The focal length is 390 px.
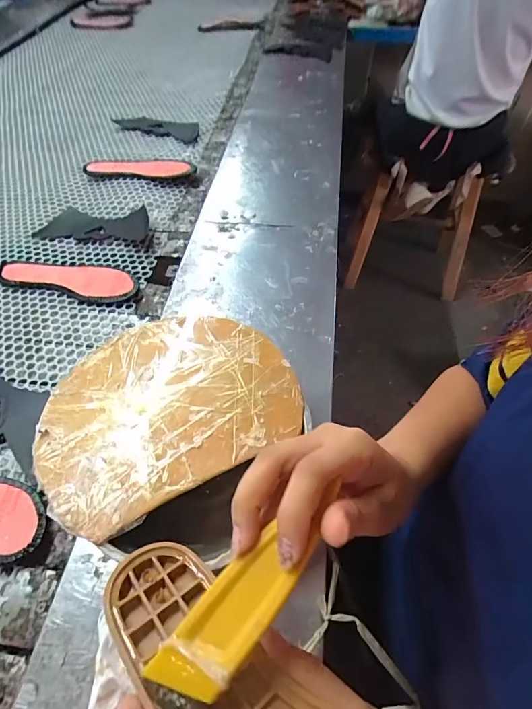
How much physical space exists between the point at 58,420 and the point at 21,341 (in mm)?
244

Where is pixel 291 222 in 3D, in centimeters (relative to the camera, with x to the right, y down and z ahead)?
(4.3, -22.1, 65.3)

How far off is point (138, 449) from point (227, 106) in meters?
0.98

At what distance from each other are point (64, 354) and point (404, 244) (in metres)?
1.39

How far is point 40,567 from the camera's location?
0.38 meters

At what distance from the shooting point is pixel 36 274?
60.6 centimetres

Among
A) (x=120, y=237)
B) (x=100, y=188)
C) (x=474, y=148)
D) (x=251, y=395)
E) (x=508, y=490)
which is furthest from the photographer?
(x=474, y=148)

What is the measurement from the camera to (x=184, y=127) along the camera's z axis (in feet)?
3.05

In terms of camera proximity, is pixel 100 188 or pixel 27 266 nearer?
pixel 27 266

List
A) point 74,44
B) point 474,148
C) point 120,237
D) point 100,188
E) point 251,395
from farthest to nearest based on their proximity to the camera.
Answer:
1. point 74,44
2. point 474,148
3. point 100,188
4. point 120,237
5. point 251,395

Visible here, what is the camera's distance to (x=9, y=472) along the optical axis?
44.1 cm

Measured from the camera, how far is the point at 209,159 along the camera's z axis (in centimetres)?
85.5

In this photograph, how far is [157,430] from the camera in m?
0.36

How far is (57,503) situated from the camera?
324 mm

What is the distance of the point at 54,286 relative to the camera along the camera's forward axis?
603mm

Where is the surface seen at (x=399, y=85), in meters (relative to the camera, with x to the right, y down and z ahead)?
(0.352, -0.708, 1.028)

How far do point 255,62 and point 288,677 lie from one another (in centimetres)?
142.0

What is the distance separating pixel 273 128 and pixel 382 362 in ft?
2.71

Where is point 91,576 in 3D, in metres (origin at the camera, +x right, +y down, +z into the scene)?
(-0.158, 0.202, 0.354)

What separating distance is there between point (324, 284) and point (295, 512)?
42.5 cm

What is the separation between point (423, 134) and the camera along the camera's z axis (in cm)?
106.9

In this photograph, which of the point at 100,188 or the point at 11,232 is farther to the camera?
the point at 100,188

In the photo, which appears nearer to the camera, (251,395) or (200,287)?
(251,395)
